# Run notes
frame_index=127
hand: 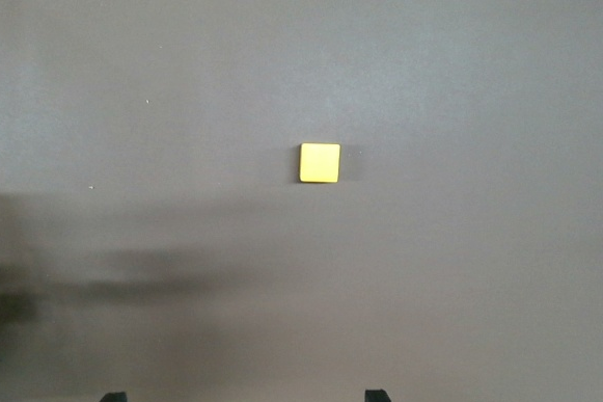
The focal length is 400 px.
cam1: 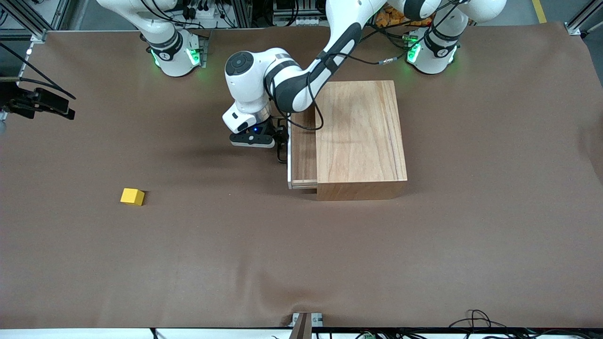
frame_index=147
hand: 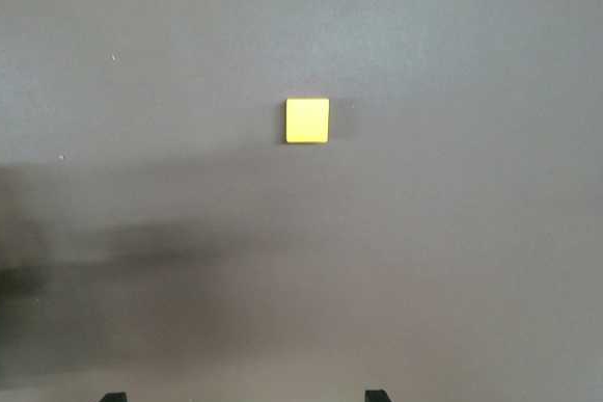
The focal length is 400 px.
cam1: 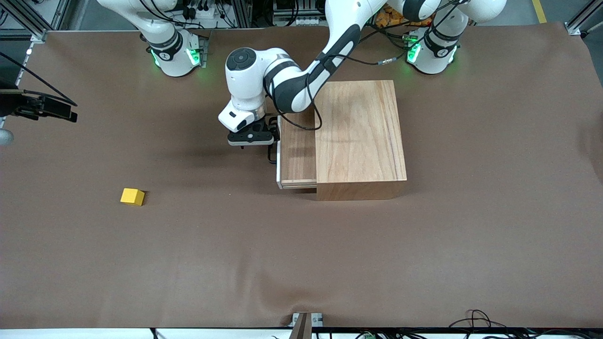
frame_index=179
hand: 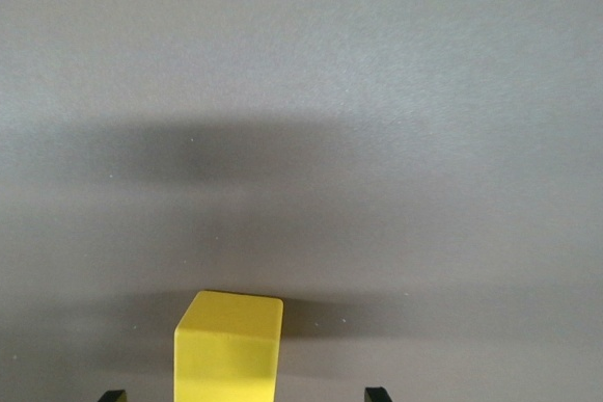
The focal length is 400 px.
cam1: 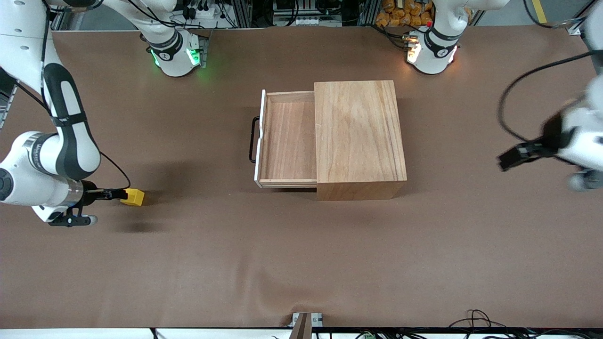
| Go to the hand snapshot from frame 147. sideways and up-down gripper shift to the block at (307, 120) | Right: 0.055 meters; up: 0.178 meters |
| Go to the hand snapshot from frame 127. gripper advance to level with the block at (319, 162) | 0.394 meters |
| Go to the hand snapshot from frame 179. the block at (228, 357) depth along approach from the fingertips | 0.033 meters |
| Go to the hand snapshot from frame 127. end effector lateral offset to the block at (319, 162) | Right: 0.077 meters |
